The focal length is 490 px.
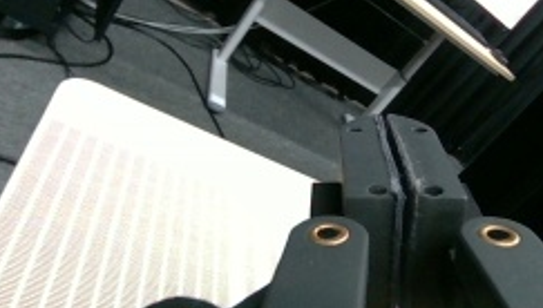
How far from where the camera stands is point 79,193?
1.158 feet

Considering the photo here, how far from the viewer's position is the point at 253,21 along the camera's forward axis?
6.459 feet

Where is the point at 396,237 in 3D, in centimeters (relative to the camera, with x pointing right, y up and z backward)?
(2.1, -1.4, -8.1)

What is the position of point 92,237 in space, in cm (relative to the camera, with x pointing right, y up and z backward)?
(-11.3, -5.3, -33.4)

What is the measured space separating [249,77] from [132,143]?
1823 mm

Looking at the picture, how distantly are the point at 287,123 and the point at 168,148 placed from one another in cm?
166.6

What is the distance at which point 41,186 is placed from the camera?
1.116ft

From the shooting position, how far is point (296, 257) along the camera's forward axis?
0.07 meters

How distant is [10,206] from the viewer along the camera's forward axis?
318 millimetres

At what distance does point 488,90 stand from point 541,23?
44.8 cm

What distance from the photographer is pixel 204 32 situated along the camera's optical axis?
2126mm

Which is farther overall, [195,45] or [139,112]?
[195,45]

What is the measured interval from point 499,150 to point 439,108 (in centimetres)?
104.4

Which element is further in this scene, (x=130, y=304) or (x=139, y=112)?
(x=139, y=112)

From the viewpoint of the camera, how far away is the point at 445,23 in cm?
164.4

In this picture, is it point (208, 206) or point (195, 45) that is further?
point (195, 45)

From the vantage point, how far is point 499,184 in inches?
67.76

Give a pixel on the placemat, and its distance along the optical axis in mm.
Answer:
(90, 233), 334 mm
